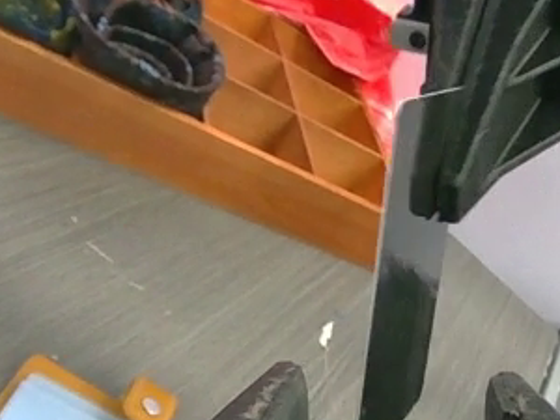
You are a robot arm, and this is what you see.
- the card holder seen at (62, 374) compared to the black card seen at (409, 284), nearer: the black card
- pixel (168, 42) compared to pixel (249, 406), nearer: pixel (249, 406)
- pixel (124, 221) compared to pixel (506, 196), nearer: pixel (124, 221)
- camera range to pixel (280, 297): 0.516 m
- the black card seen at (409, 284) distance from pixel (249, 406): 0.067 m
